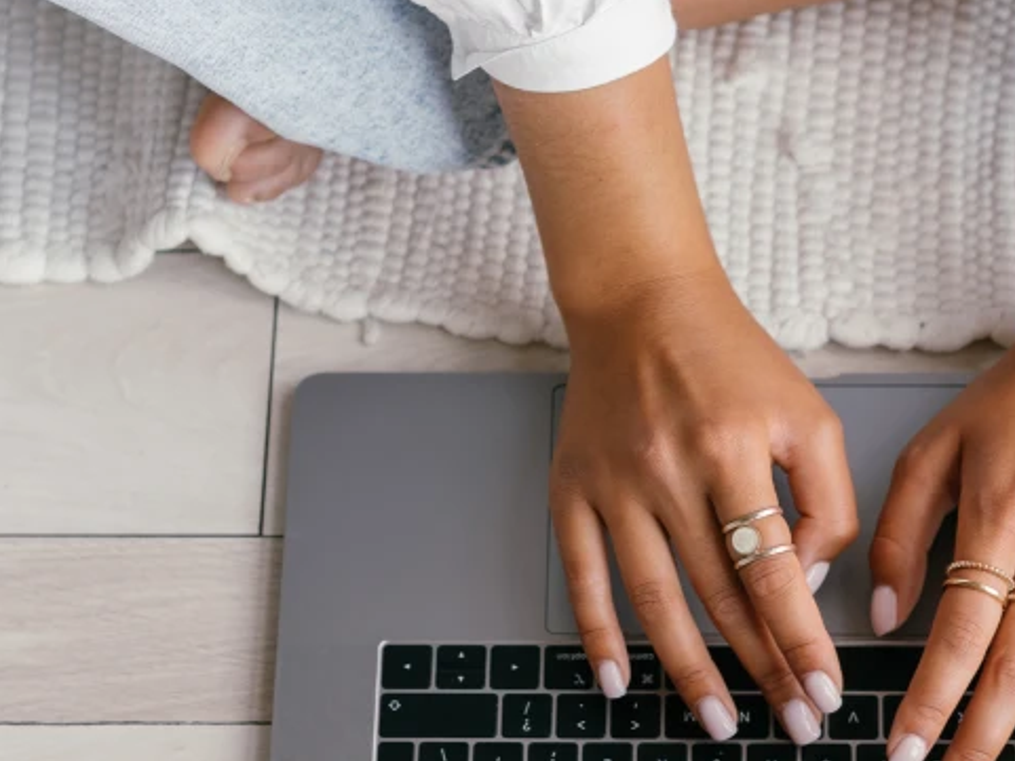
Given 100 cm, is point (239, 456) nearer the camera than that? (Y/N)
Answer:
Y.
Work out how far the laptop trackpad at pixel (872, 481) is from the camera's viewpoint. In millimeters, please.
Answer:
670 mm.
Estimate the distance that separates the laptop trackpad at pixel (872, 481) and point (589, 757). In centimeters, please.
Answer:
14.2 cm.
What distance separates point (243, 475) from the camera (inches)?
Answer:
27.7 in.
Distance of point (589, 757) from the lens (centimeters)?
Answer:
64.4 cm.
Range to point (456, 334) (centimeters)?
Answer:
71.4 cm.
